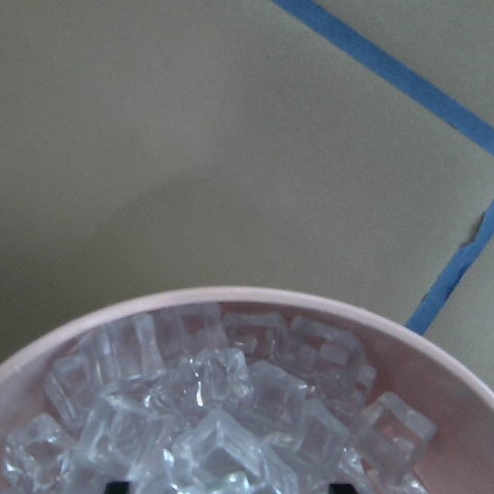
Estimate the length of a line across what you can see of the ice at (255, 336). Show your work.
True size: about 1.7 cm
Endpoints: (255, 315), (256, 360)
Size in pixels = sqrt((256 - 255)^2 + (360 - 315)^2) = 45 px
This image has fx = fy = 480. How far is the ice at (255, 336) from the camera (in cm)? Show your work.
Depth = focal length * true size / size in pixels = 480 * 1.7 / 45 = 18.1 cm
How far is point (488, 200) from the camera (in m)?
0.219
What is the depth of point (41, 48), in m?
0.210
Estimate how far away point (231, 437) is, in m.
0.166
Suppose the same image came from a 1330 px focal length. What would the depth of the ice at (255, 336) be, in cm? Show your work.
Depth = focal length * true size / size in pixels = 1330 * 1.7 / 45 = 50.2 cm
